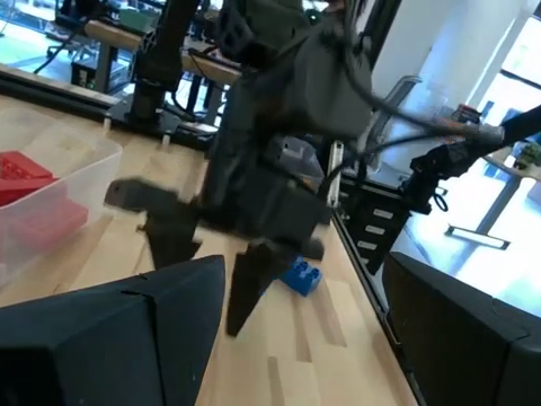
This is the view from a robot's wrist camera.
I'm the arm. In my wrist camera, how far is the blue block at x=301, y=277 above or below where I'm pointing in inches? Down by 6.5 inches.
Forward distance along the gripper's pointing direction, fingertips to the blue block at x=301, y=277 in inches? 10.6 inches.
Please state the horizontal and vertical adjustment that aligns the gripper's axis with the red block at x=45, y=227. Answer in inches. Left by 8.2 inches, then down by 2.8 inches.
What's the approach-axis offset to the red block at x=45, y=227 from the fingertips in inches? 7.7 inches.
